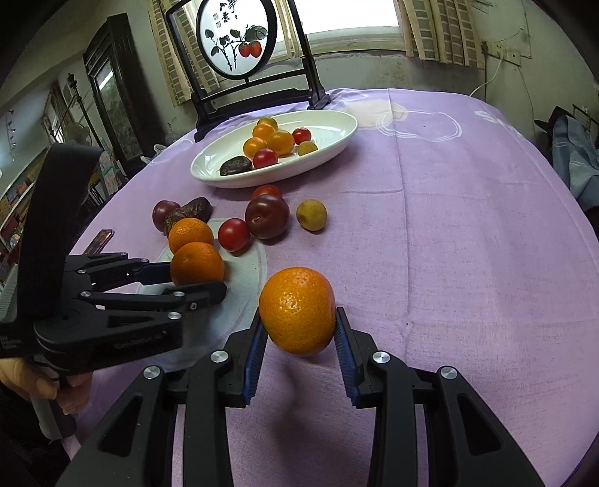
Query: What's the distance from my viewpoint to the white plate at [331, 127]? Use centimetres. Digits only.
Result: 33.1
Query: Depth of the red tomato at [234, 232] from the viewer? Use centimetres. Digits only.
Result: 19.2
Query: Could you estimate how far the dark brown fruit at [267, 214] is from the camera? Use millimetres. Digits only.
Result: 184
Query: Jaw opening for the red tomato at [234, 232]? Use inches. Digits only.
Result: 1.2
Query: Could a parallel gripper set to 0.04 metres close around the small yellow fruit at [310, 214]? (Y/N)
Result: Y.
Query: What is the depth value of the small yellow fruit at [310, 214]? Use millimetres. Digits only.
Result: 187
